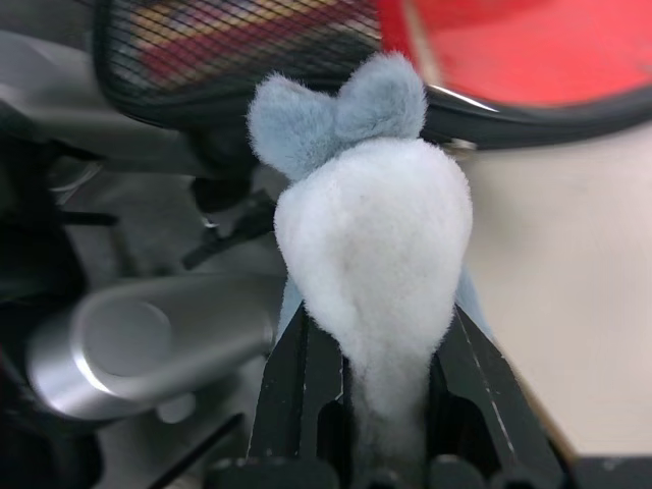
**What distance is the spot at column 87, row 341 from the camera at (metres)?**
0.247

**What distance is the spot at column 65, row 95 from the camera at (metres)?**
0.326

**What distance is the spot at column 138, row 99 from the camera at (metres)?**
0.169

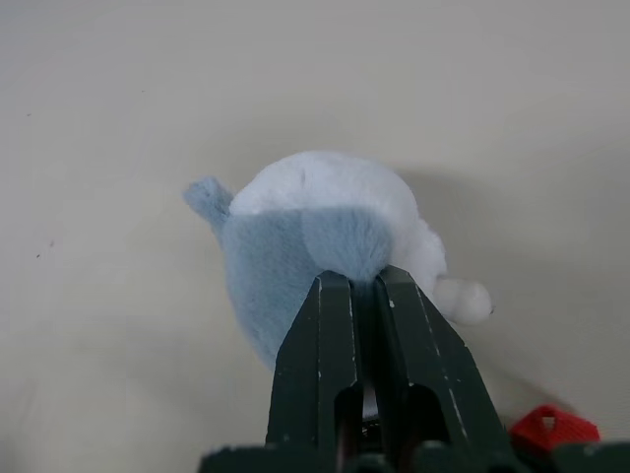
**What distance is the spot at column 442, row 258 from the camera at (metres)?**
0.124

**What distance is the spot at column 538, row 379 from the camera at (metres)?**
0.129

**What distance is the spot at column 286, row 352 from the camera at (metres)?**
0.066

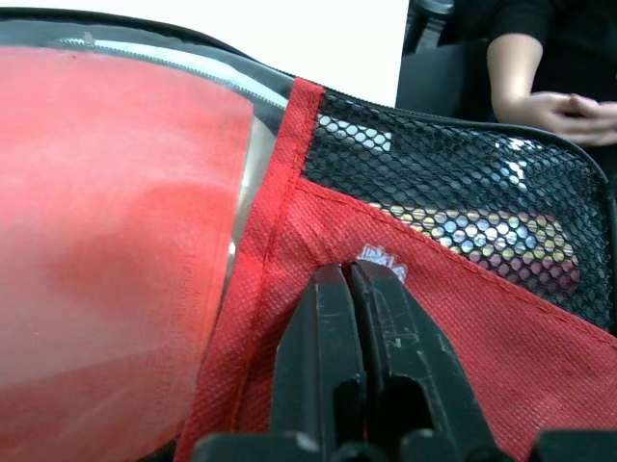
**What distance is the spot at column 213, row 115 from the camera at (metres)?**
0.123

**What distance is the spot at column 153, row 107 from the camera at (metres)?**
0.119

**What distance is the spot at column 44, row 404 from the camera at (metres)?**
0.077

